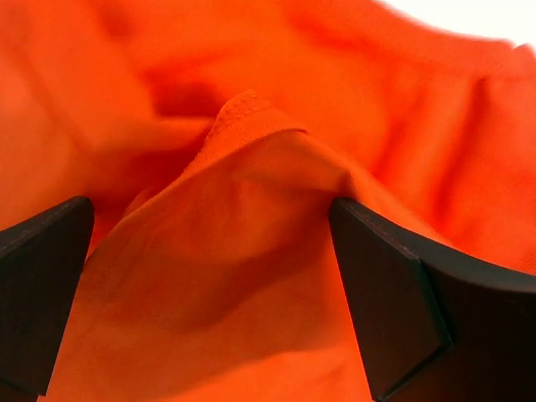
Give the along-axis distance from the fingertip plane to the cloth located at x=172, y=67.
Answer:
About 5.2 cm.
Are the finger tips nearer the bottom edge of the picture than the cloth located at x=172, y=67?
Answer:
Yes.
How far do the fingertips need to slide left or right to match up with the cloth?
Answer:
Left: 1.7 cm.
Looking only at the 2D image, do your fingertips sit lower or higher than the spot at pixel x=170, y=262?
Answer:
Higher.
